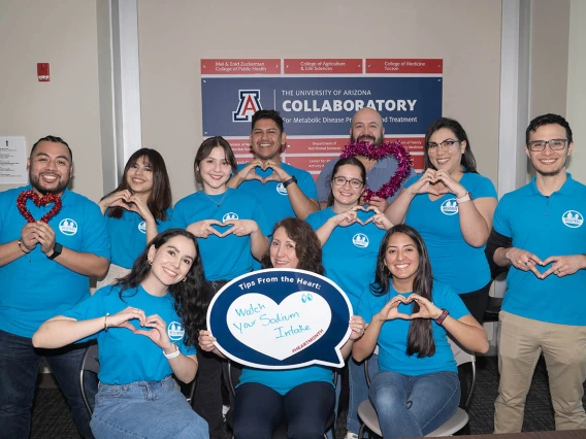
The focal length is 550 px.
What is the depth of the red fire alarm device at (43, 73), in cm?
428.1
